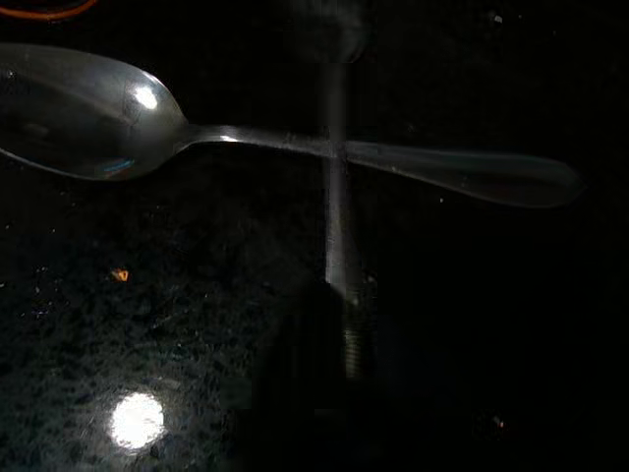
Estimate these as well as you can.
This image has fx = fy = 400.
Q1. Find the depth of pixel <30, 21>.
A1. Around 151mm

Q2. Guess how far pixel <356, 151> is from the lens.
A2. Around 131mm

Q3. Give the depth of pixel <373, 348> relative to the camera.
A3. Around 88mm

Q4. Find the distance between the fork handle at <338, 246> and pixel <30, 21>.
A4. Around 147mm

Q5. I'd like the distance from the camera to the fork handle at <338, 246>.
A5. Around 117mm

